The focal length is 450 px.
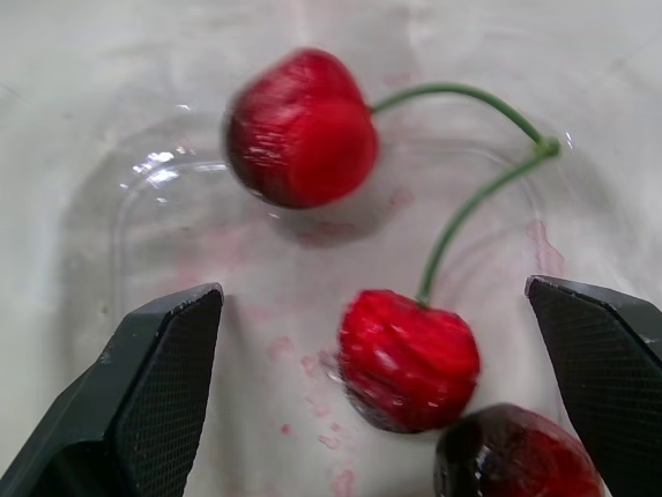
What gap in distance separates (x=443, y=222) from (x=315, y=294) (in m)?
0.037

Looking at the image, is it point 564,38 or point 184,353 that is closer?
point 184,353

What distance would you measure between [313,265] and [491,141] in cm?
5.6

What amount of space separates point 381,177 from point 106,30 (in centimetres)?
8.2

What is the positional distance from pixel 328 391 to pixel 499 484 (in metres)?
0.042

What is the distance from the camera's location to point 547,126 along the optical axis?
0.386 ft

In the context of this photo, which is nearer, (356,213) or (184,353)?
(184,353)

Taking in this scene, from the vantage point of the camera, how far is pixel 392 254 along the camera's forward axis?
0.112 m

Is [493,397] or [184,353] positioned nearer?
[184,353]

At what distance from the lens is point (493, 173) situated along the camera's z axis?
0.116 metres

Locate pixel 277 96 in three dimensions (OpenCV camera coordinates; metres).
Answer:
(-0.011, -0.030, 0.091)

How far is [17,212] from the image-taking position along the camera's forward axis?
0.363 ft

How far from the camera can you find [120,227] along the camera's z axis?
112mm

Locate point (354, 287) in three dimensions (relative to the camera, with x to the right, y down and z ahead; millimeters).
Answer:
(6, 10, 111)

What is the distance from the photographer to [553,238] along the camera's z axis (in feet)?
0.376

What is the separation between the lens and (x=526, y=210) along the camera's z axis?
11.5 cm

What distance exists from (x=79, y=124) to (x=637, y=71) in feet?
0.487

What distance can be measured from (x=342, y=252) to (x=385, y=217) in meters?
0.014

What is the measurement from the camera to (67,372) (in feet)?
0.340

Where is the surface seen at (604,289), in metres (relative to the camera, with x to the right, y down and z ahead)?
(0.052, 0.008, 0.084)

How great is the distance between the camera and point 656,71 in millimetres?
122
